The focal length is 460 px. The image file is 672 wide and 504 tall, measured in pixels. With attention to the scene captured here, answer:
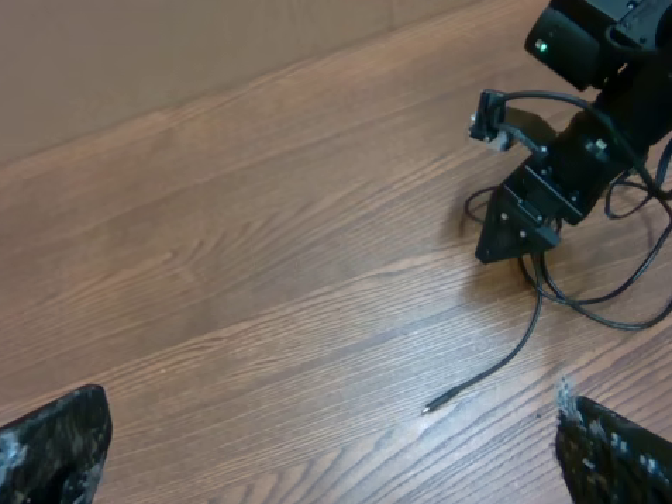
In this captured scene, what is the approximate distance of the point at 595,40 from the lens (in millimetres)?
317

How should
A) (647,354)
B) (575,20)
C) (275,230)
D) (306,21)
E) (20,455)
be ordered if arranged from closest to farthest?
(20,455) < (575,20) < (647,354) < (275,230) < (306,21)

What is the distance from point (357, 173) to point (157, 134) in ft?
0.996

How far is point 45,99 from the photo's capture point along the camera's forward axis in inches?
24.50

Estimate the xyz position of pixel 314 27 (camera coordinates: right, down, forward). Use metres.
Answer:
(-0.031, -0.326, 0.664)

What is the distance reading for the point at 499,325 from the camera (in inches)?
18.44

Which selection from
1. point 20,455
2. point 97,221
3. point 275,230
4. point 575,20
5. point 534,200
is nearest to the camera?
point 20,455

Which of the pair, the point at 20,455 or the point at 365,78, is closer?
the point at 20,455

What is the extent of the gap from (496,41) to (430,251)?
14.34 inches

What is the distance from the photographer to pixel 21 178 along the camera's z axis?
656mm

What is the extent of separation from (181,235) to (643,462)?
0.560 metres

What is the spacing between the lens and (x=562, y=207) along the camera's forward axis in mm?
367

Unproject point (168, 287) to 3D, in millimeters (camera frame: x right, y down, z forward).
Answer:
(-197, 42, 539)

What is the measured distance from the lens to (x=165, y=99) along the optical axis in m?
0.678

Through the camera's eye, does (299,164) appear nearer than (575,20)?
No

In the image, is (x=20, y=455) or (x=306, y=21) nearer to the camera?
(x=20, y=455)

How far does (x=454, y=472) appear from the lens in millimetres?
411

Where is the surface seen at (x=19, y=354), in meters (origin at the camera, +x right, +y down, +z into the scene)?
(-0.363, 0.117, 0.523)

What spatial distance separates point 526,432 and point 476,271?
0.553 feet

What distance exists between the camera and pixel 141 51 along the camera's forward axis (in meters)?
0.611

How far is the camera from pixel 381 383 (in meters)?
0.456

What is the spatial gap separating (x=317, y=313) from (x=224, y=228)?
166 mm
